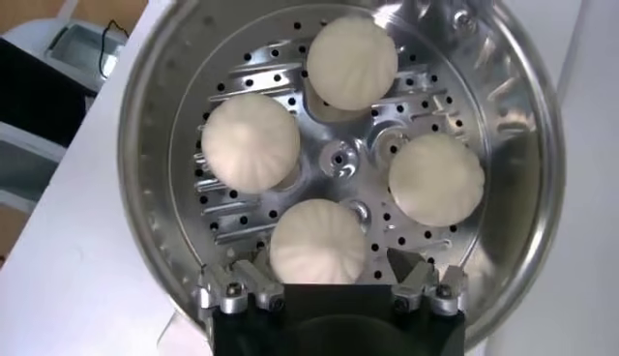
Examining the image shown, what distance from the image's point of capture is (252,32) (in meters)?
0.274

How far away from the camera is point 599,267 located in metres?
0.436

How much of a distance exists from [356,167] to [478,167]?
95 mm

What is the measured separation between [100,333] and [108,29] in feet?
3.010

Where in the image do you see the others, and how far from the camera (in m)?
(351, 61), 0.241 m

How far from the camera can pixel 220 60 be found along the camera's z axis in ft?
0.877

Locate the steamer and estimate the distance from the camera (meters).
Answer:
[145, 194], 0.202 meters

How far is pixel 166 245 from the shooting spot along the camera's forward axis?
0.206 metres

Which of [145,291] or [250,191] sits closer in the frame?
[250,191]

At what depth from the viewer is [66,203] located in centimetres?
38.2

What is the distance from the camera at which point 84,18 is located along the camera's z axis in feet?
3.740

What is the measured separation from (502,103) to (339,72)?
0.431 feet

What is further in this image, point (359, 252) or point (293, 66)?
point (293, 66)

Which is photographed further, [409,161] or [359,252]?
[409,161]

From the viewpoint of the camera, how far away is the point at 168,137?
0.248 m

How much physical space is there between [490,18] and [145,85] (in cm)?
24.6

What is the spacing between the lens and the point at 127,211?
186 millimetres

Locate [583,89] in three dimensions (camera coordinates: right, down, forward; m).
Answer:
(0.387, -0.132, 0.455)

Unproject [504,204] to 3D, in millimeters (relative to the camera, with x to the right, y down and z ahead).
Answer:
(150, 18, 249)
